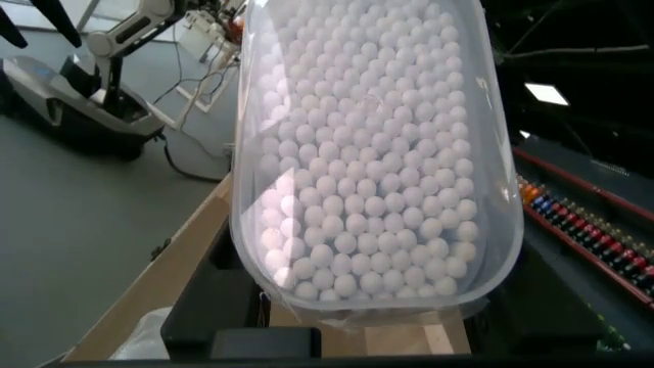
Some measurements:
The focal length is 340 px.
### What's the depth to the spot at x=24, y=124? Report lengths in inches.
That's 59.5 inches.

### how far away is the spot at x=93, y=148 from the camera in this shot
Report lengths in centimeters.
Maybe 157.7 centimeters.

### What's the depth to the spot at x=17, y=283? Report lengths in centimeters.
The spot at x=17, y=283 sits about 105.5 centimeters away.

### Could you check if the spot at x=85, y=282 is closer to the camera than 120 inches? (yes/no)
Yes

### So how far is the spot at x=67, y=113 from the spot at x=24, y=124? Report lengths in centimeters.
I'd say 26.9 centimeters.

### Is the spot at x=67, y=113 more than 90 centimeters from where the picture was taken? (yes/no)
Yes

